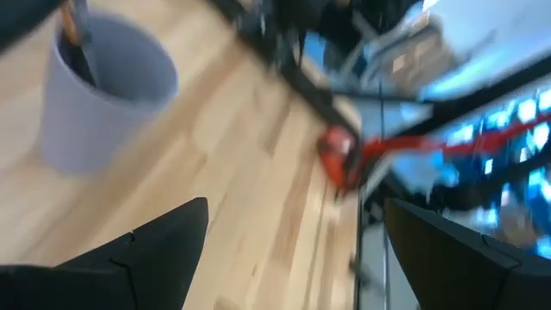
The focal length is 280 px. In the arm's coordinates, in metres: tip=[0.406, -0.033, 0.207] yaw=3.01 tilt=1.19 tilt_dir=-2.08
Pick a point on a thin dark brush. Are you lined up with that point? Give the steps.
Thin dark brush: at (76, 35)
Spot straight below the gripper: (117, 301)
Error right in the picture ≈ -0.107 m
Error up in the picture ≈ 0.111 m
Picture right, in the arm's axes = (cos(yaw), sin(yaw)) = (cos(3.01), sin(3.01)) = (-0.991, 0.131)
Picture up, in the arm's axes = (-sin(yaw), cos(yaw)) = (-0.131, -0.991)
Move = error right × picture right + error up × picture up = -0.107 × (-0.991, 0.131) + 0.111 × (-0.131, -0.991) = (0.091, -0.124) m
Goal = tip + move = (0.406, -0.033) + (0.091, -0.124) = (0.497, -0.157) m
Length of the move = √(0.091² + (-0.124)²) = 0.154 m
Lined up (within 0.02 m)? 0.154 ≥ 0.02, so no
